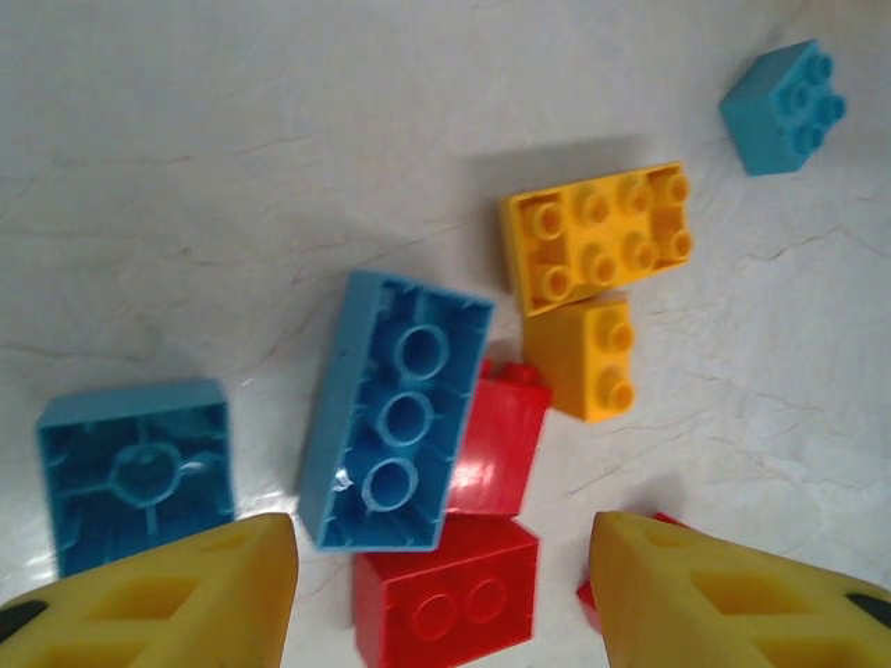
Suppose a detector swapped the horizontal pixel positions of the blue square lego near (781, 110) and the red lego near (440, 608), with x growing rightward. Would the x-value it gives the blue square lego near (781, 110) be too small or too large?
too small

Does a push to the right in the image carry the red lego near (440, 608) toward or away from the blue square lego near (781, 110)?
toward

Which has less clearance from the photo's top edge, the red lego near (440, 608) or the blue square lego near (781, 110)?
the blue square lego

